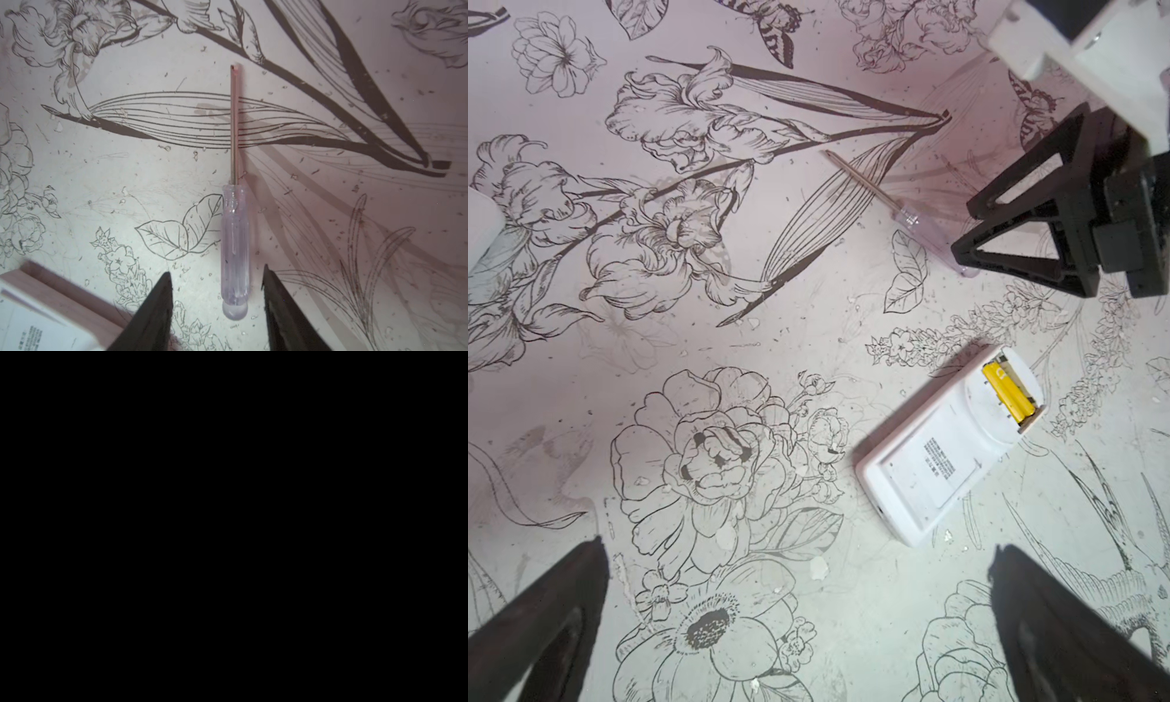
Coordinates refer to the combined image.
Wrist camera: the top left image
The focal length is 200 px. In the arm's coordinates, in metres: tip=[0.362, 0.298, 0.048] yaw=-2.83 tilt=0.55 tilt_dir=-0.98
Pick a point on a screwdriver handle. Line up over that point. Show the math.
Screwdriver handle: at (234, 243)
Going straight down, the gripper lands at: (224, 255)
Gap right in the picture ≈ 0.007 m
Gap up in the picture ≈ 0.008 m
Picture right, in the arm's axes = (cos(yaw), sin(yaw)) = (cos(-2.83), sin(-2.83)) = (-0.952, -0.307)
Picture up, in the arm's axes = (-sin(yaw), cos(yaw)) = (0.307, -0.952)
Move = gap right * picture right + gap up * picture up = 0.007 * (-0.952, -0.307) + 0.008 * (0.307, -0.952) = (-0.004, -0.010) m
Goal = tip + move = (0.362, 0.298) + (-0.004, -0.010) = (0.358, 0.288) m
Distance to move = sqrt((-0.004)^2 + (-0.010)^2) = 0.011 m
Lined up before moving (within 0.02 m)? 0.011 < 0.02, so yes
